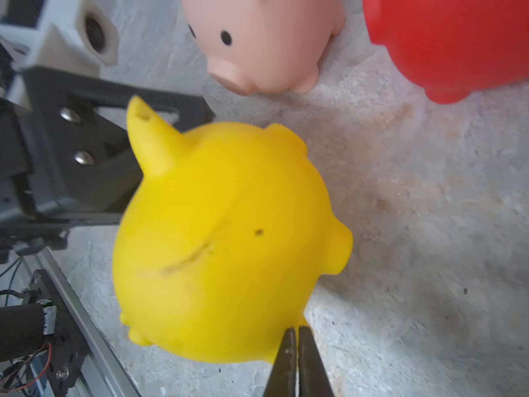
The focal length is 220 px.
forward gap from the fingertips along the gripper's pointing direction to the pink pig = 4 in
measured fingertip distance to the yellow piggy bank = 2 in
pre-approach fingertip alignment for the pink pig = left: 1 in and up: 5 in
